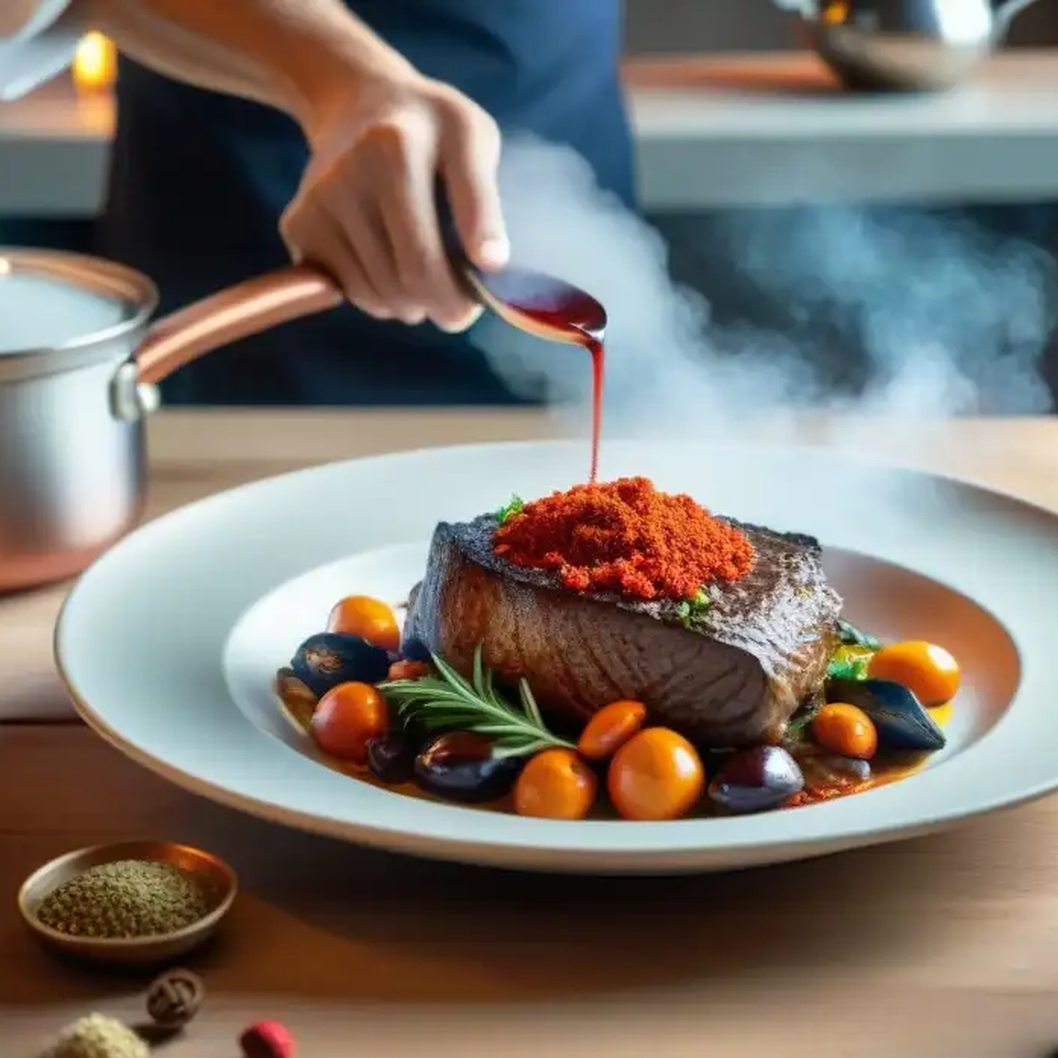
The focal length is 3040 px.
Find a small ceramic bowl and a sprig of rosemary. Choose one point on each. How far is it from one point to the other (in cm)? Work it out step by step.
Small ceramic bowl: at (144, 944), depth: about 68.3 cm
Sprig of rosemary: at (474, 708), depth: about 78.8 cm
Difference in the image plane: about 8.5 cm
Depth difference = 78.8 - 68.3 = 10.5 cm
Straight-line distance = sqrt(difference in the image plane^2 + depth difference^2) = sqrt(8.5^2 + 10.5^2) = 13.5 cm
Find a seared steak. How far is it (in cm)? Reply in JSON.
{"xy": [638, 636], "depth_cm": 81.3}
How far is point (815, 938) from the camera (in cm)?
71.1
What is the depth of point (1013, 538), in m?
0.913
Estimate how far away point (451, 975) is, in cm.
69.2
